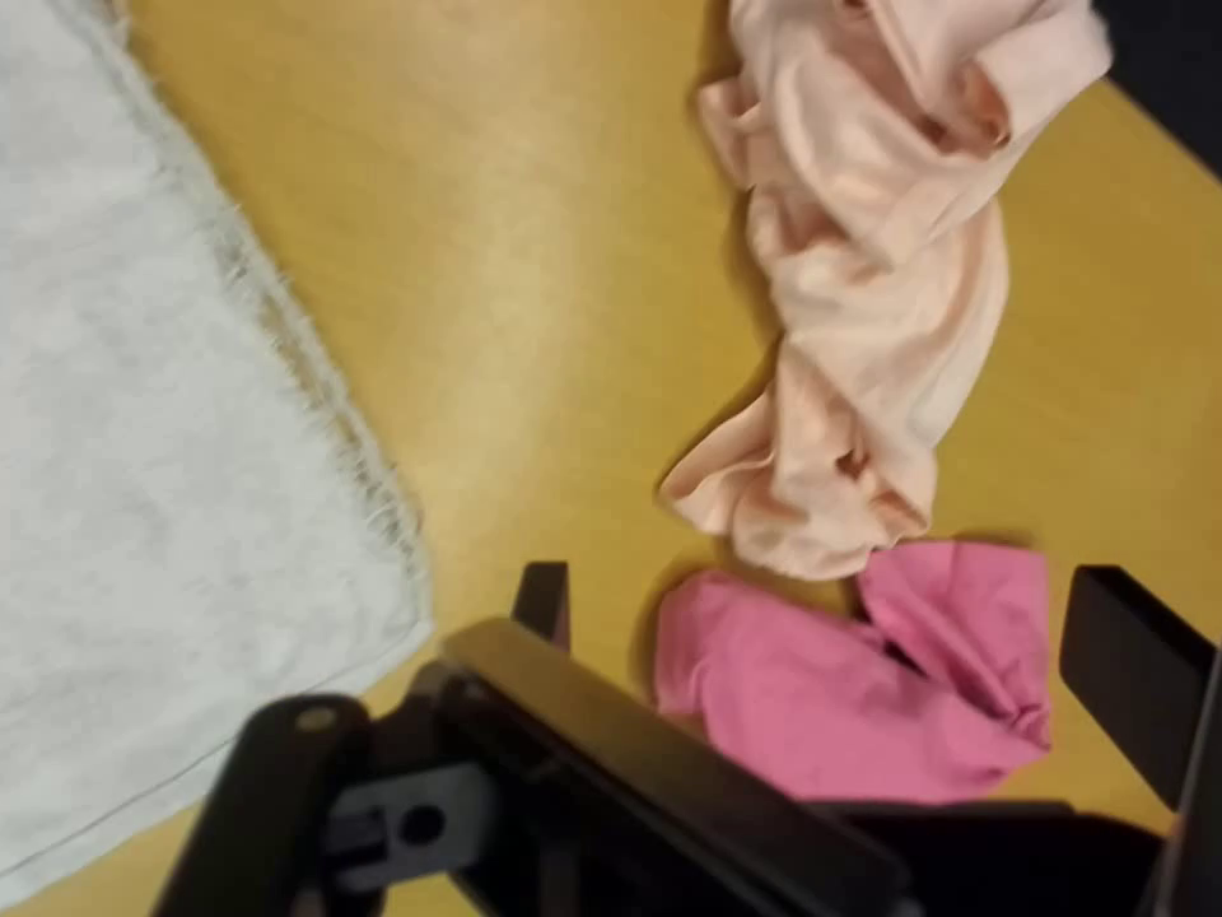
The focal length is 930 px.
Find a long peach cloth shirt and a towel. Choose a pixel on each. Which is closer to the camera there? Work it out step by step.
Long peach cloth shirt: pixel (872, 269), depth ≈ 42.1 cm
Towel: pixel (80, 382), depth ≈ 32.1 cm
Comparison: 32.1 < 42.1
Closer to the camera: towel
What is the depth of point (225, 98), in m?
0.32
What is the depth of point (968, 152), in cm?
38.6
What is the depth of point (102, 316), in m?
0.32
